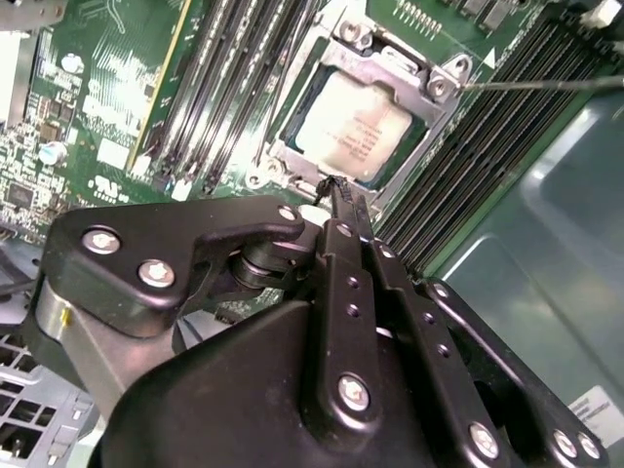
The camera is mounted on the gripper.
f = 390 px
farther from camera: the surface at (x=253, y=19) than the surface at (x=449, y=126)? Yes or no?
No

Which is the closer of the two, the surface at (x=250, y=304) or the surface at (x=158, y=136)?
surface at (x=158, y=136)

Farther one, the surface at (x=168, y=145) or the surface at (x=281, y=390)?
surface at (x=168, y=145)

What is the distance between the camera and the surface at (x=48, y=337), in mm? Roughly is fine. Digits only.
78

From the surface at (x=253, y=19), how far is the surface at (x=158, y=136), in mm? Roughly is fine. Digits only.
66

